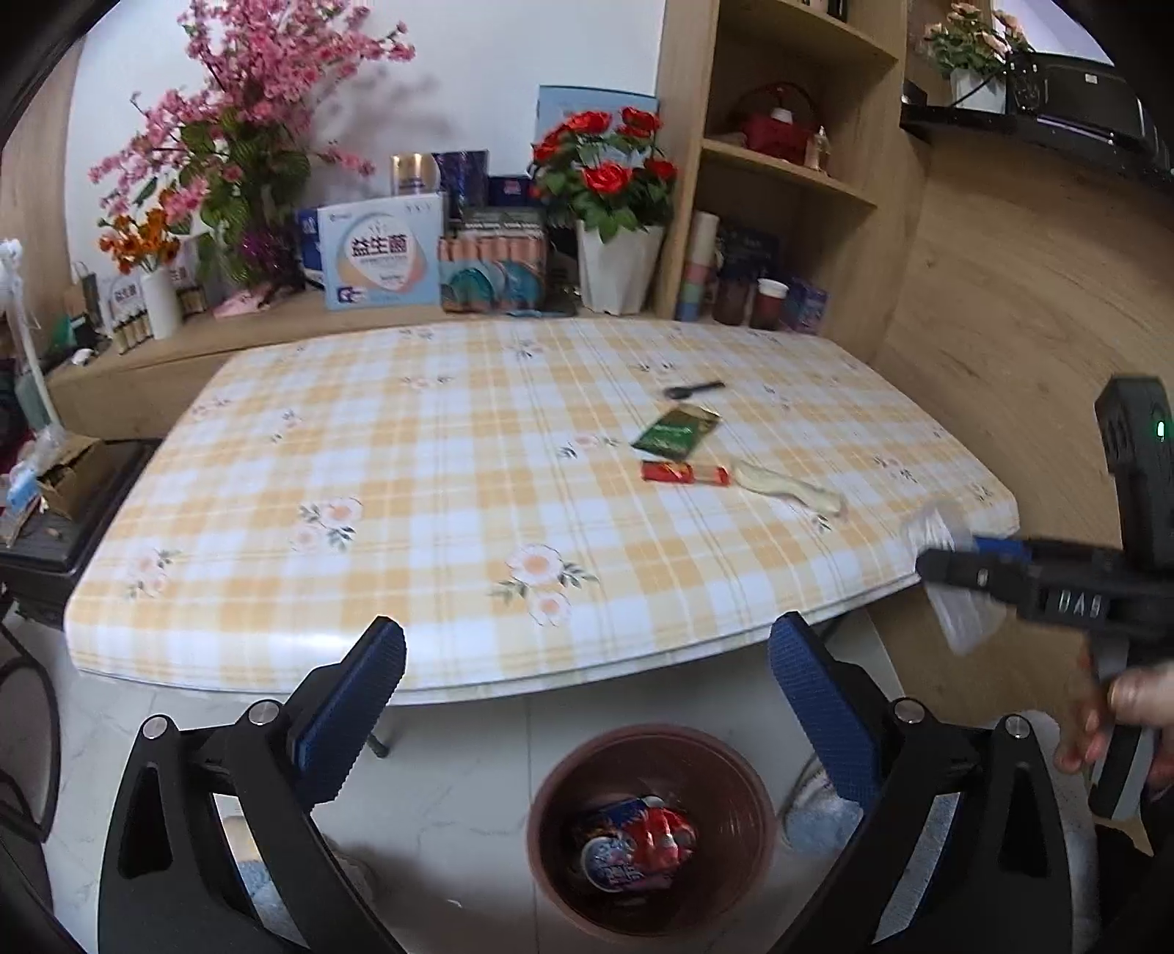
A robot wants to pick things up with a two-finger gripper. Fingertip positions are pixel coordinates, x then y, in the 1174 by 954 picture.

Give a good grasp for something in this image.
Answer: [[650, 418], [707, 444]]

